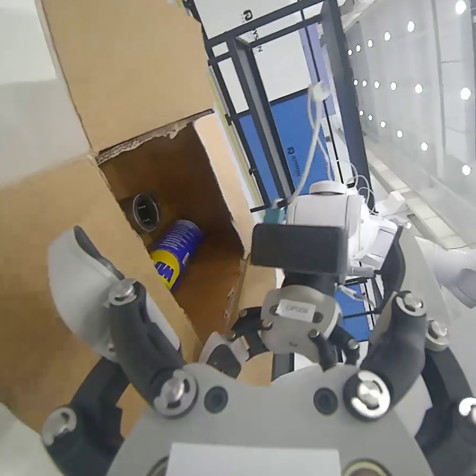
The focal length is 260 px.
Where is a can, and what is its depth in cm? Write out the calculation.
Pixel: (171, 255)
Edges: (159, 242), (189, 261)
Apparent size = sqrt((189 - 159)^2 + (261 - 242)^2) = 36 px
Physical size: about 5.2 cm
Depth = focal length * physical size / apparent size = 260 * 5.2 / 36 = 37.6 cm
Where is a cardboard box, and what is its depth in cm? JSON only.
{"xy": [128, 53], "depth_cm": 18.9}
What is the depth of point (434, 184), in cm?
566.6
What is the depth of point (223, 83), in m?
2.826
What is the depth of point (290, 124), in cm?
298.4
